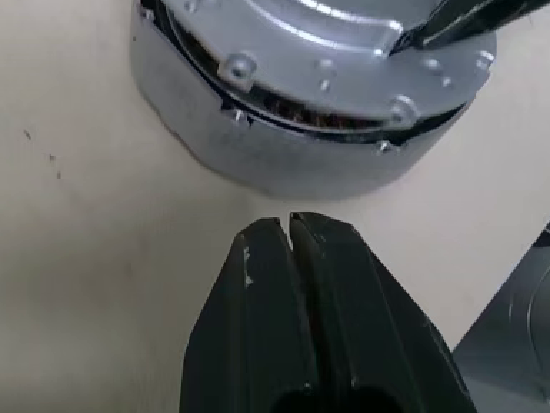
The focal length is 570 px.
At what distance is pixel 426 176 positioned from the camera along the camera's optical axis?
158 mm

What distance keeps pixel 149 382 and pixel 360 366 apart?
63mm

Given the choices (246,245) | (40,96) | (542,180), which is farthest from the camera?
(542,180)

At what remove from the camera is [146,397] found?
0.11 meters

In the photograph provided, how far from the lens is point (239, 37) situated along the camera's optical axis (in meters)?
0.11

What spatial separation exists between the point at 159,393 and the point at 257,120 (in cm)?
5.8

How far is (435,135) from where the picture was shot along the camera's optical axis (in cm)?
13.2

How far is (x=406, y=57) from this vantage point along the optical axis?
0.12 metres

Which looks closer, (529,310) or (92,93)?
(92,93)

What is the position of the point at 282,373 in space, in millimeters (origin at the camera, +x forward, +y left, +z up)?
(62, -1, -18)

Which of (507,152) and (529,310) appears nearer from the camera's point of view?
(507,152)

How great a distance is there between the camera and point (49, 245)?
117mm

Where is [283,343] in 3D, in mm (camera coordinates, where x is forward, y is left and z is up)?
(66, -1, -16)

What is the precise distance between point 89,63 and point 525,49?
14.7 cm

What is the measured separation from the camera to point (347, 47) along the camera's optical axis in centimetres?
11.8

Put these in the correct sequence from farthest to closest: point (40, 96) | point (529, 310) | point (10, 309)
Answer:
point (529, 310), point (40, 96), point (10, 309)

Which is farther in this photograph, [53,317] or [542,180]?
[542,180]

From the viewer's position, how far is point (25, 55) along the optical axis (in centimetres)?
13.4

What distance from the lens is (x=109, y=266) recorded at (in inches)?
4.70

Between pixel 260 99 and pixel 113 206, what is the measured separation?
0.138ft

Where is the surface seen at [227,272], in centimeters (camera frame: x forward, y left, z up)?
(8.2, 0.7, -1.0)
